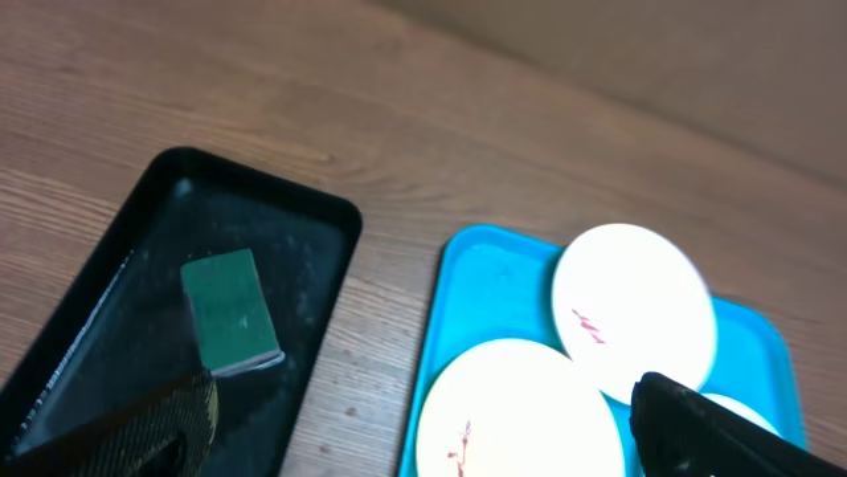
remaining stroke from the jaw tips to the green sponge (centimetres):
19.8
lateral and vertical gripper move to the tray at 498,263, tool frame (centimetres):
right: 7.6; down: 14.6
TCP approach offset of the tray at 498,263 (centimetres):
32.0
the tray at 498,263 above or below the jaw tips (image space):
above
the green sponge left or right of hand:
left
